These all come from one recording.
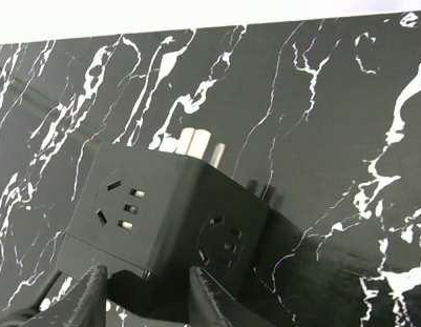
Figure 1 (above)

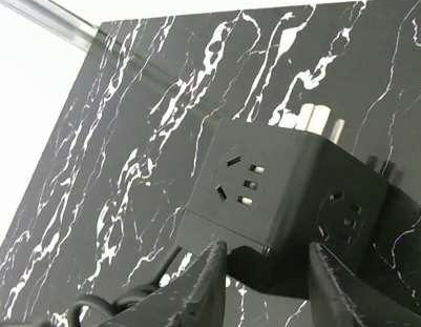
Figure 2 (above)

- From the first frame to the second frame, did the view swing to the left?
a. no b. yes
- b
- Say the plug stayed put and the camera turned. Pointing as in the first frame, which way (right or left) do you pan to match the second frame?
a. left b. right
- a
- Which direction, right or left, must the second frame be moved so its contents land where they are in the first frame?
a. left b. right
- a
